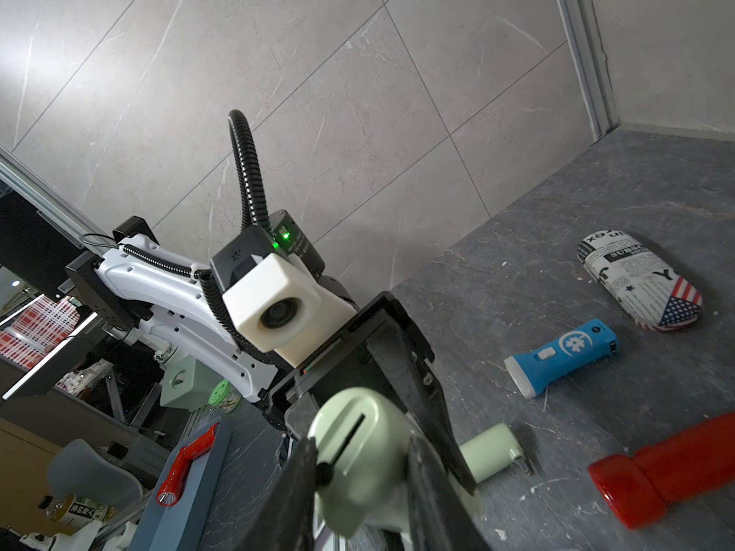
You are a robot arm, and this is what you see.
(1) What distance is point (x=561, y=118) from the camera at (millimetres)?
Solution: Approx. 666 millimeters.
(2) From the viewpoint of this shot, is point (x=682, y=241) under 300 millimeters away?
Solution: No.
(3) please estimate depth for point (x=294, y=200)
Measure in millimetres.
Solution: Approx. 681 millimeters.
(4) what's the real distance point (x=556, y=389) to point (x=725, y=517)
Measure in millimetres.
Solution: Approx. 144 millimeters.
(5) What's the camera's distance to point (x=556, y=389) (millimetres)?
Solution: Approx. 362 millimeters.
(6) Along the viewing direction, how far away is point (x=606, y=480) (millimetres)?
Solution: Approx. 254 millimeters.
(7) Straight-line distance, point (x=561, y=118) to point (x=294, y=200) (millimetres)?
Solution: Approx. 601 millimeters.
